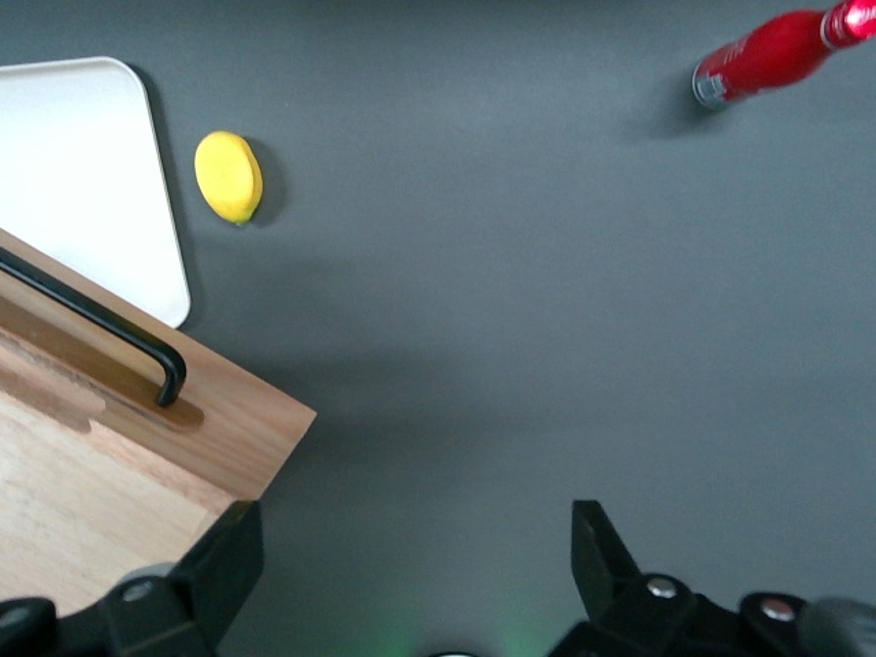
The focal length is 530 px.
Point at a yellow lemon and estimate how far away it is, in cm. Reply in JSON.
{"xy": [226, 164], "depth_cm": 49.5}
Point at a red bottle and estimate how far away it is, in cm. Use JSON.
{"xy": [786, 48], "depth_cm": 38.7}
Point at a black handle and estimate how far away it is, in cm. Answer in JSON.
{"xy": [171, 362], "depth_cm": 28.8}
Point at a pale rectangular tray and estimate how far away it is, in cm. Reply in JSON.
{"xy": [84, 197], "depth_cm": 53.5}
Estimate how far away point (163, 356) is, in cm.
28.4
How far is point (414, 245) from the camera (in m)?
0.55
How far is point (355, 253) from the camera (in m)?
0.55
